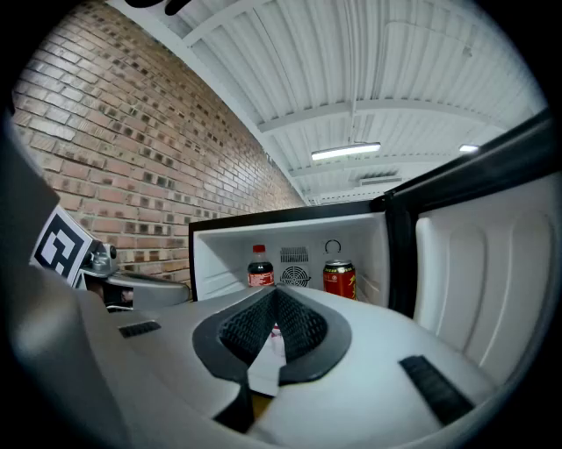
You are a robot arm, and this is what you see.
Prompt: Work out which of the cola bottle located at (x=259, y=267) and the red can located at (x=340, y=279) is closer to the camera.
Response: the red can

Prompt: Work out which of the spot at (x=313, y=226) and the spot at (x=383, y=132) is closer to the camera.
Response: the spot at (x=313, y=226)

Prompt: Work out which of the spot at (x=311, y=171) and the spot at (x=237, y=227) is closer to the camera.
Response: the spot at (x=237, y=227)

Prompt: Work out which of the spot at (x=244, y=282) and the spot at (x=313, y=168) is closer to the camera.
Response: the spot at (x=244, y=282)

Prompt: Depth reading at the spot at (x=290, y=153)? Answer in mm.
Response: around 2375 millimeters

